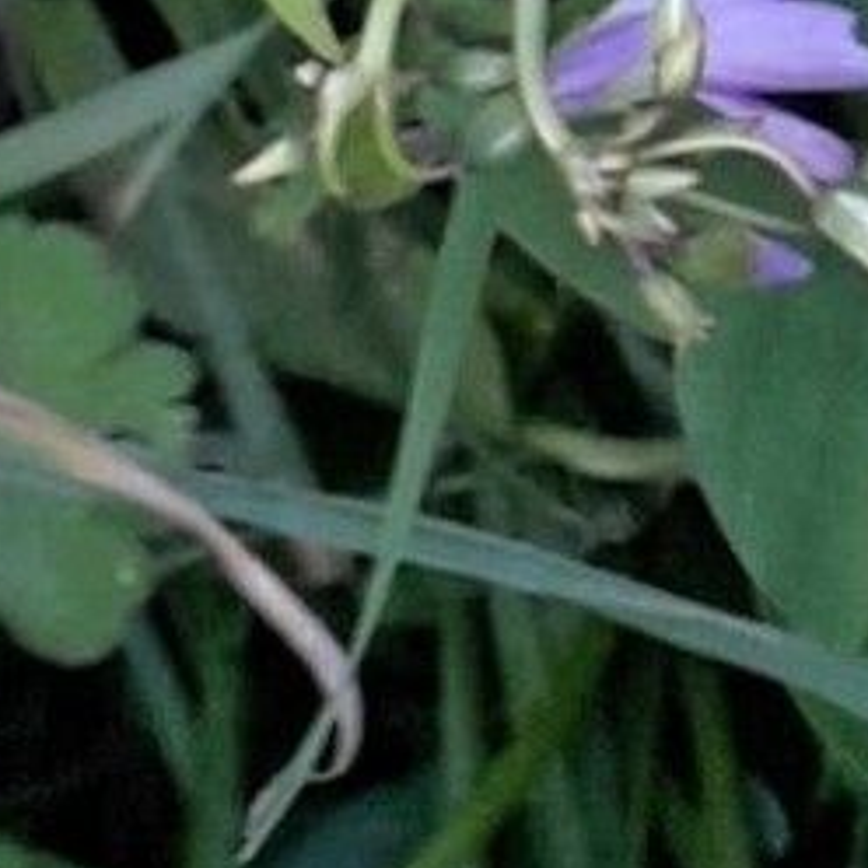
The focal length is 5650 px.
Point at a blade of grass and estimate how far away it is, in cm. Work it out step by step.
Position in the image: (404, 488)
Edges: (257, 852), (481, 187)
Size in pixels = √((481 - 257)² + (852 - 187)²) = 702 px
Real size ≈ 4.5 cm
Depth = focal length × real size / size in pixels = 5650 × 4.5 / 702 = 36.2 cm
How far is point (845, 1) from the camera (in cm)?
35.2
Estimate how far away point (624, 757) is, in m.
0.41
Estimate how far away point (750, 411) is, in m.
0.35
